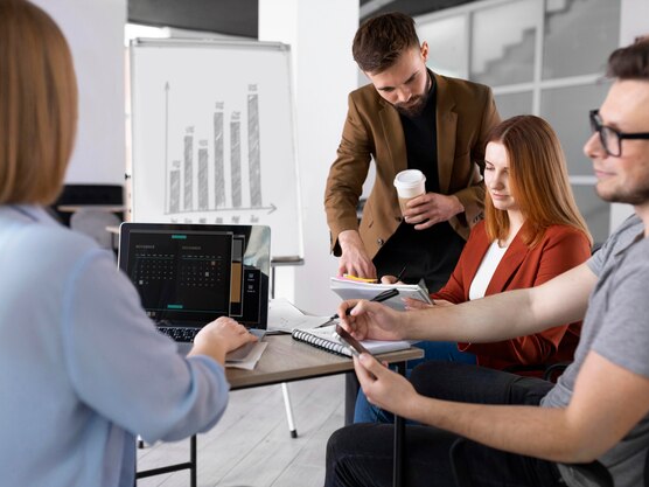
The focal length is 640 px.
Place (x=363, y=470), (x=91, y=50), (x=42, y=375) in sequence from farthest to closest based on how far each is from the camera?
(x=91, y=50)
(x=363, y=470)
(x=42, y=375)

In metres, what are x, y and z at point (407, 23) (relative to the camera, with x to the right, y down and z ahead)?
(0.29, -0.77, 2.26)

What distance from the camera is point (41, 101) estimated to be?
850mm

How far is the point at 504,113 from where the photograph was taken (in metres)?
7.26

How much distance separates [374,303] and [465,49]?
6.86m

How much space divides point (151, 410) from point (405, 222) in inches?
68.7

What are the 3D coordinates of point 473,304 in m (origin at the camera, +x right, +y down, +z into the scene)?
(0.39, 0.16, 1.67)

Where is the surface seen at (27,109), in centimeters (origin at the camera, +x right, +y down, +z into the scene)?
(-39, -17, 84)

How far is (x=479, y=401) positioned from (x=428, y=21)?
7.45 meters

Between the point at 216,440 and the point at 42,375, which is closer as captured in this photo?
the point at 42,375

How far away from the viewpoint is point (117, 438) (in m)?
0.97

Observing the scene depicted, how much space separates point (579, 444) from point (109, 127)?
4.62 m

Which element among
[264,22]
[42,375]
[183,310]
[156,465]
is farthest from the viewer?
[264,22]

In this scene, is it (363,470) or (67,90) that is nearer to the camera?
(67,90)

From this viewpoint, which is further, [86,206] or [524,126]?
[86,206]

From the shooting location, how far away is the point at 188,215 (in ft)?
9.15

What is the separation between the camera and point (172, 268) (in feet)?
5.68

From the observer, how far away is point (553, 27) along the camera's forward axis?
21.7ft

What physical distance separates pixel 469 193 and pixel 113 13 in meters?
3.58

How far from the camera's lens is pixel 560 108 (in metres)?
6.58

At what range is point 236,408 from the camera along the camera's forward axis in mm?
3241

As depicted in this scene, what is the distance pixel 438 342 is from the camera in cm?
207

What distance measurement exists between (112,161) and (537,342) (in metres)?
4.28
